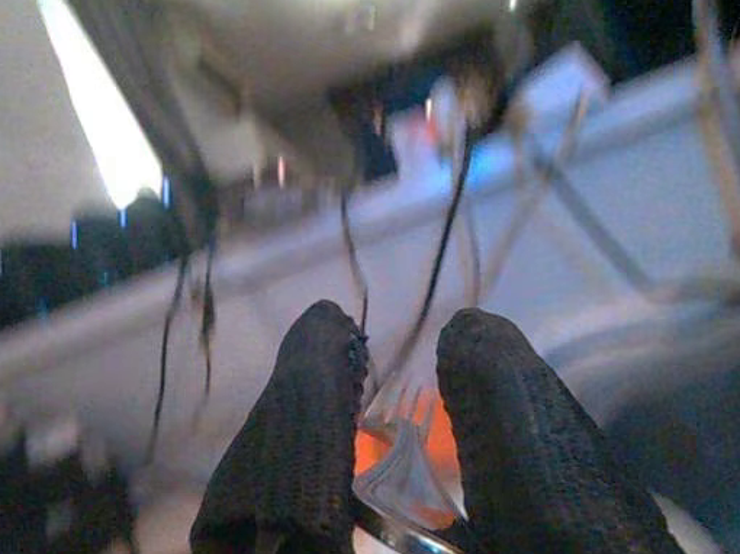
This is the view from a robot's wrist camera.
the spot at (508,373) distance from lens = 0.077 m
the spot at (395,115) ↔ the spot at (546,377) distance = 0.600 m
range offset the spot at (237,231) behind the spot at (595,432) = 0.507 m
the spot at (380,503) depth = 0.077 m
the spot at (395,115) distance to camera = 0.646 m
